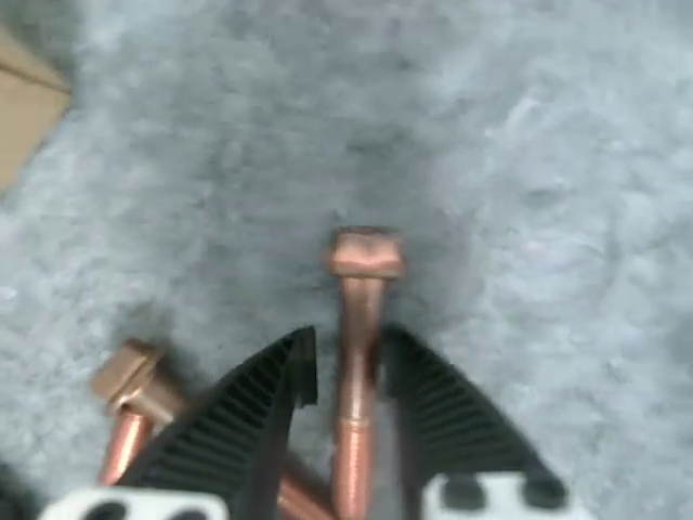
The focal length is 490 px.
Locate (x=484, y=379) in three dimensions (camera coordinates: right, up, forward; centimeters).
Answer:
(3.6, -3.1, 12.8)

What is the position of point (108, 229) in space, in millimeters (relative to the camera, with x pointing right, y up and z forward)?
(-60, 8, 124)

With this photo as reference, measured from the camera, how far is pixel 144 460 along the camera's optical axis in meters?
0.084

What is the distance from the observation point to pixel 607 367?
0.127 m

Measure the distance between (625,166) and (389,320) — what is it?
6.9 centimetres

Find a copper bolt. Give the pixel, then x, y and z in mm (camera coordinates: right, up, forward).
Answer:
[364, 313], at (4, -12, 112)

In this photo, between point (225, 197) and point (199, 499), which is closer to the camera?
point (199, 499)

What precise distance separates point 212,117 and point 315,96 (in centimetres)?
2.6

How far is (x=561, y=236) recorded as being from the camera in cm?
12.3

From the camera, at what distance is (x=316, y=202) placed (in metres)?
0.122

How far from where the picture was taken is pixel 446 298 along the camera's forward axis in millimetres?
125

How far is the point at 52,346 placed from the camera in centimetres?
12.8

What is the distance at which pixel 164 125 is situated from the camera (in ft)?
0.395

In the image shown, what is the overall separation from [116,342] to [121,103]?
0.060m

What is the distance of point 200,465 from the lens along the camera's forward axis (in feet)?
0.276

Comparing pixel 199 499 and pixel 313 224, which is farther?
pixel 313 224

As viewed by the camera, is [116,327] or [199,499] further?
[116,327]

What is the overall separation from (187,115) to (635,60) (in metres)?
0.109
